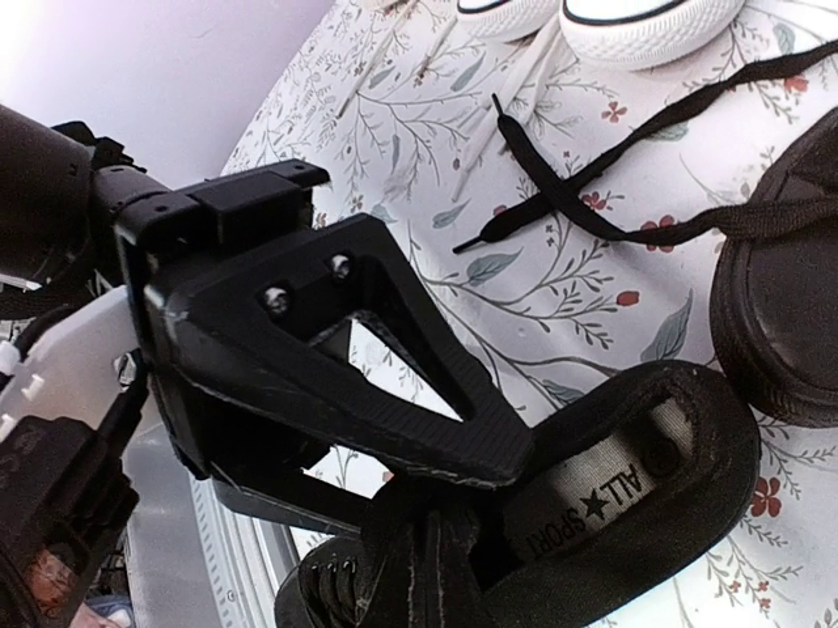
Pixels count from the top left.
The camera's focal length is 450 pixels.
If the photo is rotated 90 degrees clockwise, which ends up farther left: the printed insole or the shoe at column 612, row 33?

the printed insole

Which way should the camera turn, left or right, for the printed insole to still be visible after whatever is at the centre of the current view has left the frame?

right

If the robot kept only the left half of the image, would the printed insole still be visible?

no

